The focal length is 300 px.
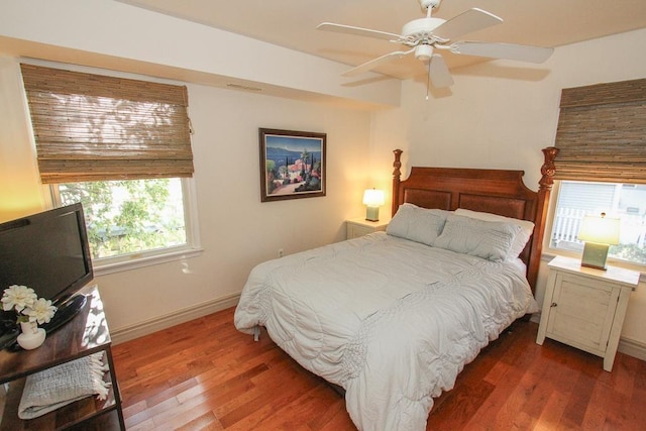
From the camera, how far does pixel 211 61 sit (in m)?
2.18

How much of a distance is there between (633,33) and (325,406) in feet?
11.1

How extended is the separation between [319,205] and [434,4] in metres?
2.42

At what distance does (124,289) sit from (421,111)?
3.47 m

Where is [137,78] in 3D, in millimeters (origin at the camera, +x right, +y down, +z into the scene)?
(-1407, -1043, 2242)

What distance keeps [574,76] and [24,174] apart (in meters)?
4.15

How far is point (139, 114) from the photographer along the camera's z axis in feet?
7.47

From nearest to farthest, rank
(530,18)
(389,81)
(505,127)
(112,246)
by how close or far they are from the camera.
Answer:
1. (530,18)
2. (112,246)
3. (505,127)
4. (389,81)

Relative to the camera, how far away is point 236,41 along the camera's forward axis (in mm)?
2271

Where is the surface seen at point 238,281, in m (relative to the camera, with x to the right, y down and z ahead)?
(-0.88, 0.68, 3.08)

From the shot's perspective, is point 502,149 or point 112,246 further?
point 502,149

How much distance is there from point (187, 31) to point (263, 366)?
8.05 feet

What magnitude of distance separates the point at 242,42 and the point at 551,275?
305 cm

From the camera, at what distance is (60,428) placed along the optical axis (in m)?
1.33

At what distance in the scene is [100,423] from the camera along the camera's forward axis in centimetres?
167

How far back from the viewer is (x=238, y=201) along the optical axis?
2.95m

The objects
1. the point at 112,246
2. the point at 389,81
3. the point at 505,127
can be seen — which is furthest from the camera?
the point at 389,81

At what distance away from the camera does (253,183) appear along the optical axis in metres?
3.02

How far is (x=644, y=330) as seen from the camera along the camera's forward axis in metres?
2.27

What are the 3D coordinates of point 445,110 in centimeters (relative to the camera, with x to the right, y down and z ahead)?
(135, -116, 325)

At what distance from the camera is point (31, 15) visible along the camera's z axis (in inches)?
63.3

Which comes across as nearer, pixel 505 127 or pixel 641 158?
pixel 641 158
